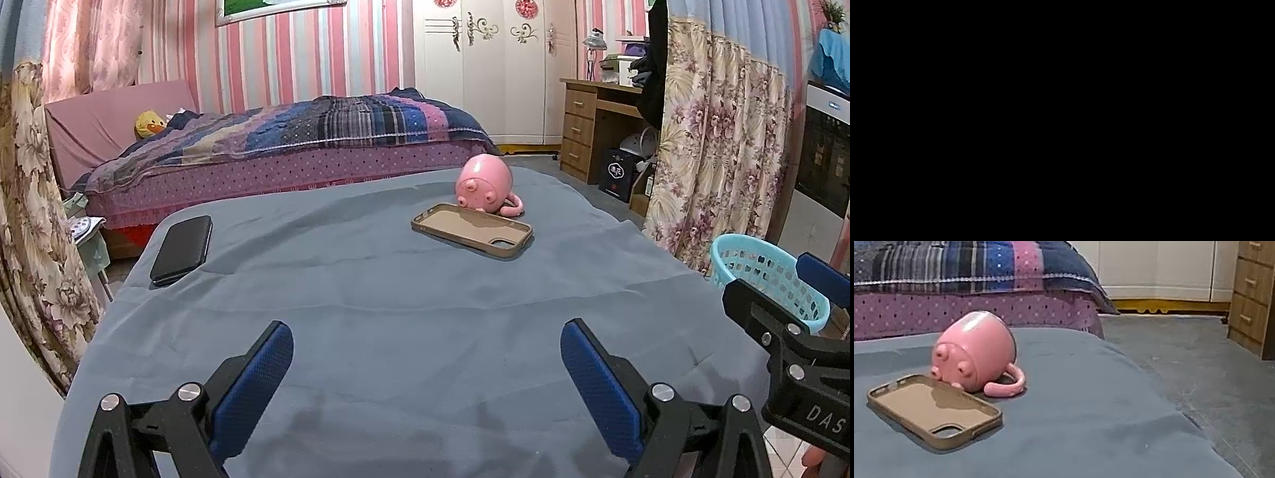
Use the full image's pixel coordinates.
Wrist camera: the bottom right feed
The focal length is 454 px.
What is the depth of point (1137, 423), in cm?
41.2
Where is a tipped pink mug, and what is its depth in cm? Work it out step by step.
Position in the image: (976, 353)
Opposite edges: (936, 342), (1016, 360)
Size in pixels = √((1016 - 936)² + (360 - 342)²) = 82 px
True size ≈ 8.9 cm
Distance from the camera = focal length · true size / size in pixels = 454 · 8.9 / 82 = 49.3 cm
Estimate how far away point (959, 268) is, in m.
1.32
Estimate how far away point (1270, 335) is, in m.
2.10
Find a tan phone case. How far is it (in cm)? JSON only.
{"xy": [935, 415], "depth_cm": 42.2}
